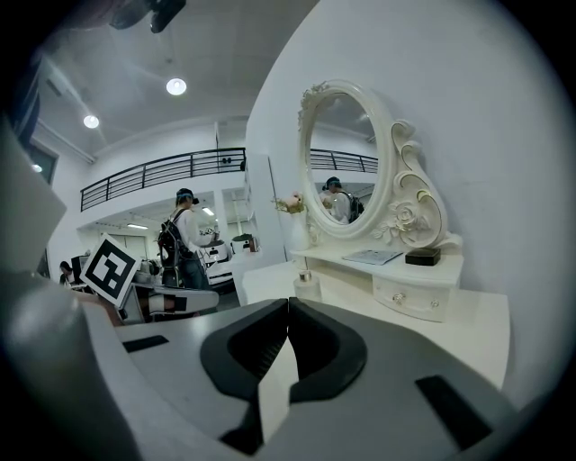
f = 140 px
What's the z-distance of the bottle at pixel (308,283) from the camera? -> 31.1 cm
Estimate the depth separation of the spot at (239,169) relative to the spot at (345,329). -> 337.6 cm
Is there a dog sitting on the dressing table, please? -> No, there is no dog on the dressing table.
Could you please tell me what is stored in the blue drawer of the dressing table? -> The drawer is white, and it's closed.
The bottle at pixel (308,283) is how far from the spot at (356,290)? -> 16.2 cm
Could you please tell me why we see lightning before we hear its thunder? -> Light travels much faster than sound, so the flash reaches us first.
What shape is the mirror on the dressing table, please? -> Oval
